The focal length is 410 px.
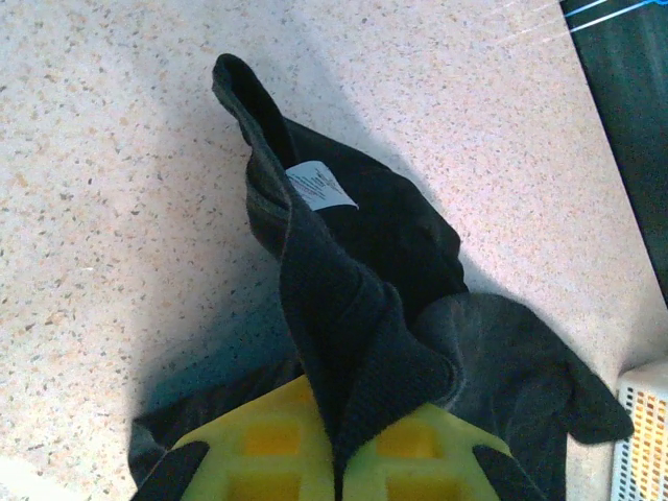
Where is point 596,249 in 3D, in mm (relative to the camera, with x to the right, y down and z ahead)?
(341, 0, 523)

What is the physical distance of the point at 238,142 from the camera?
26.7 centimetres

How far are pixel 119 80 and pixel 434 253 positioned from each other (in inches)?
9.83

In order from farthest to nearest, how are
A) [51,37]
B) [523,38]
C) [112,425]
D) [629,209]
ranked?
1. [629,209]
2. [523,38]
3. [112,425]
4. [51,37]

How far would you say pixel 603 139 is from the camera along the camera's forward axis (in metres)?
0.509

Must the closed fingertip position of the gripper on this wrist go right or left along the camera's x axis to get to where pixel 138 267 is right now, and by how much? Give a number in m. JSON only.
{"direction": "left", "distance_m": 0.118}

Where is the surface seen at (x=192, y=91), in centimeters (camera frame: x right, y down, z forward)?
(-8.8, -9.8, 25.0)

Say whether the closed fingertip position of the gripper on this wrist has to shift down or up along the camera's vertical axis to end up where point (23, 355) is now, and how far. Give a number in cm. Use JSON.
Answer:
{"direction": "down", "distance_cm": 2.2}

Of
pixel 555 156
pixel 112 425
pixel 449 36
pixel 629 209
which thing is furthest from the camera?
pixel 629 209

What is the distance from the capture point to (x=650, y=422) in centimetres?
53.5

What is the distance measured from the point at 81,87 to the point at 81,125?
21mm

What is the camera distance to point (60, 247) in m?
0.221

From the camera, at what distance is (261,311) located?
0.285 metres

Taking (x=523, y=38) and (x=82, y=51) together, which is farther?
(x=523, y=38)

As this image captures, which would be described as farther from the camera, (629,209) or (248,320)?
(629,209)

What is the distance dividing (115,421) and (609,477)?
684 millimetres

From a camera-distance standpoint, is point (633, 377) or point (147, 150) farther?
point (633, 377)

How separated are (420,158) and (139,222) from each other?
0.751 feet

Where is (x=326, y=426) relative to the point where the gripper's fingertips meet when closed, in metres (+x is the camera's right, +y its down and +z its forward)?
(-0.003, -0.005, -0.025)

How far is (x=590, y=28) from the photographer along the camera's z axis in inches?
17.44

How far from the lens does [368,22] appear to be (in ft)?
1.027

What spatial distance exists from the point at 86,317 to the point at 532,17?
1.584 ft

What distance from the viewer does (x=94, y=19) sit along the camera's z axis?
0.723 ft

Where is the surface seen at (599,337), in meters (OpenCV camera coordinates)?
(0.361, 0.119, 0.546)

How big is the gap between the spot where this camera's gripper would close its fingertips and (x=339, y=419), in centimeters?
2.3

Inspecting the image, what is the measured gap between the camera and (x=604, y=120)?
0.504 m

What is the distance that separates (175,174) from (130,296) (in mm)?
78
